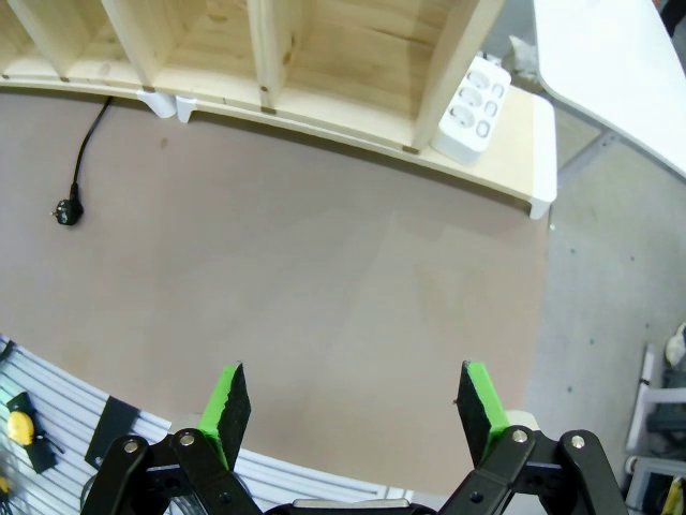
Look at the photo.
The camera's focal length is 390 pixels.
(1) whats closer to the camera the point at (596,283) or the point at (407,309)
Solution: Weighing the point at (596,283) against the point at (407,309) for camera distance, the nearer is the point at (407,309).
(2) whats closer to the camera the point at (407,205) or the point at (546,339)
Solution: Weighing the point at (407,205) against the point at (546,339) for camera distance, the nearer is the point at (407,205).
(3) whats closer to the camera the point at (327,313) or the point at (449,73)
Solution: Weighing the point at (327,313) against the point at (449,73) for camera distance, the nearer is the point at (449,73).
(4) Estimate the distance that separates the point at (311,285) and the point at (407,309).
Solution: The segment joining the point at (311,285) and the point at (407,309) has a length of 12.6 cm.
